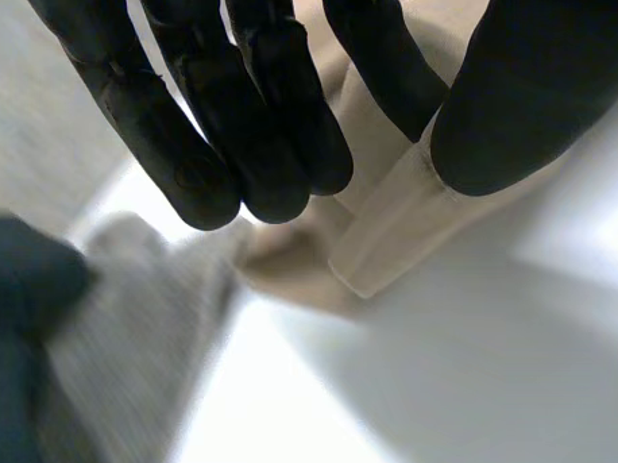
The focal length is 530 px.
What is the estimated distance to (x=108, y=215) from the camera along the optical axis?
0.59 metres

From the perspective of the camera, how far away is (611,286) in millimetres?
164

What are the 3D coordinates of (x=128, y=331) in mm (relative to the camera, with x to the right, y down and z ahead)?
(-89, 50, 267)

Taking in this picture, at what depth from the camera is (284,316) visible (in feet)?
0.80

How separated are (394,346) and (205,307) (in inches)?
4.28

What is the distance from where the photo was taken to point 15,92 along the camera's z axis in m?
0.57

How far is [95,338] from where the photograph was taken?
0.875 feet

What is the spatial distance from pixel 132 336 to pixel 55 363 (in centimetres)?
3.8

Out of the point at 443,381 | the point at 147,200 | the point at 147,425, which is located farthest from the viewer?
the point at 147,200

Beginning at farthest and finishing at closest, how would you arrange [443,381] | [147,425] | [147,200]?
[147,200] → [147,425] → [443,381]

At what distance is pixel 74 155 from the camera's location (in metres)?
0.61

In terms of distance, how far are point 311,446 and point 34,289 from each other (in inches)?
5.82

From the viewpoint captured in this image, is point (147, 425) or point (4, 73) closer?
point (147, 425)

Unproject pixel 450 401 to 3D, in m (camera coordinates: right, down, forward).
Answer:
(0.047, 0.057, 0.175)

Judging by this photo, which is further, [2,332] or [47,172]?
[47,172]

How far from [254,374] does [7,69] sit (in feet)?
1.63

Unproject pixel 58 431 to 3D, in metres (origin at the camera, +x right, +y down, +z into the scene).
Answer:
(-0.114, 0.091, 0.246)

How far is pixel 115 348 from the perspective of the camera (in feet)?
0.87

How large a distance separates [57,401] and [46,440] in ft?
0.06

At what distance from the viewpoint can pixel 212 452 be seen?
22.2 cm

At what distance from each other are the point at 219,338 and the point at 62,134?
44.4cm

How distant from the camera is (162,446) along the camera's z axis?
24.2 cm
